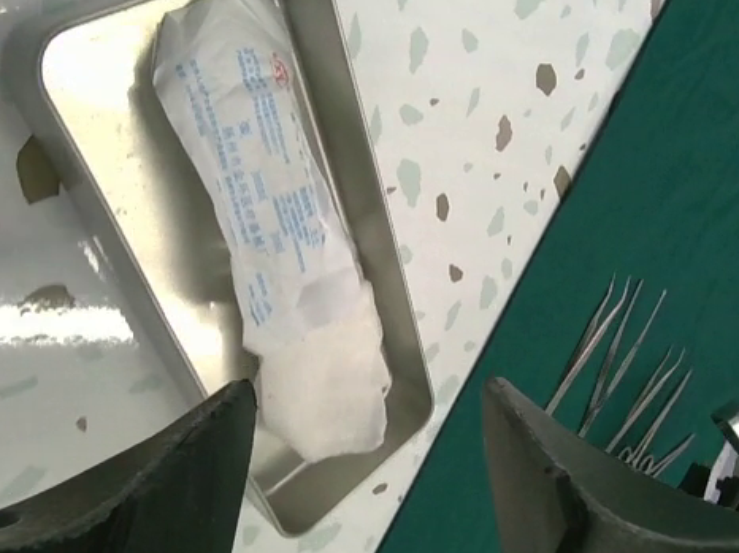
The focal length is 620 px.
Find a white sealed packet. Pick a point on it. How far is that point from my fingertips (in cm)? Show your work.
Where the fingertips would meet: pixel (369, 386), depth ≈ 14.8 cm
White sealed packet: pixel (275, 241), depth ≈ 19.8 cm
Ahead = object depth - fingertip depth = 19.8 - 14.8 = 5.0 cm
Right of the fingertips ≈ -3.3 cm
Down from the fingertips ≈ -3.8 cm
Distance = √(ahead² + right² + down²) = √(5.0² + (-3.3)² + (-3.8)²) = 7.1 cm
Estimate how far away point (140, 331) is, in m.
0.203
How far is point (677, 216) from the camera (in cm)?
46.6
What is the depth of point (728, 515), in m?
0.069
